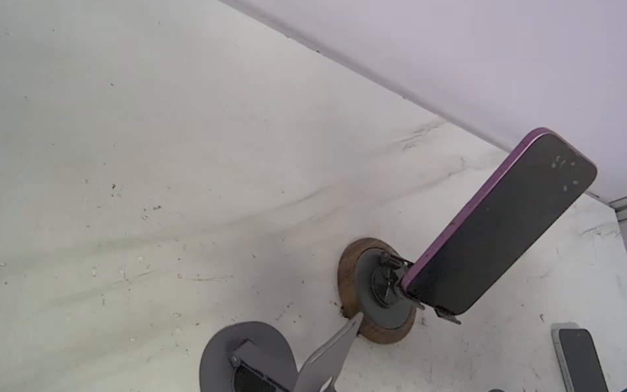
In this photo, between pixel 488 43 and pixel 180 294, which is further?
pixel 488 43

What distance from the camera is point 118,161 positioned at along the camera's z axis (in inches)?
12.55

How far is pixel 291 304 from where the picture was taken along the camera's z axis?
0.367 meters

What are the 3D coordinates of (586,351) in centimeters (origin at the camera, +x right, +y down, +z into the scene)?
(33.5, 18.3, 59.6)

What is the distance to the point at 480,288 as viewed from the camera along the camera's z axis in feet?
1.234

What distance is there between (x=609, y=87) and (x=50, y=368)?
68.9 centimetres

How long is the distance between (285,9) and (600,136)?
507 millimetres

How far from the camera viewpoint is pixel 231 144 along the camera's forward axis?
1.277ft

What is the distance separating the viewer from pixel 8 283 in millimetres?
247

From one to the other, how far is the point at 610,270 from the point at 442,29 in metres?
0.466

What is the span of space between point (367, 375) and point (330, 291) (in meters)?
0.074

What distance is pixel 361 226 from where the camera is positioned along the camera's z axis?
17.70 inches

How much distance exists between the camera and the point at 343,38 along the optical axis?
53.6 cm

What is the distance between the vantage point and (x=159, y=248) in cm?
31.4

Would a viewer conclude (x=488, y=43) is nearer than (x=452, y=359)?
No

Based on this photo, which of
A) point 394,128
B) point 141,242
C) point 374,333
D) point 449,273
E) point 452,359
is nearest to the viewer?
point 141,242

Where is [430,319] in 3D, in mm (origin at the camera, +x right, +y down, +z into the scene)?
(114, 117, 462)

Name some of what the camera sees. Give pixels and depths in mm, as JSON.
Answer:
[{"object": "purple phone", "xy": [502, 229], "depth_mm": 348}]
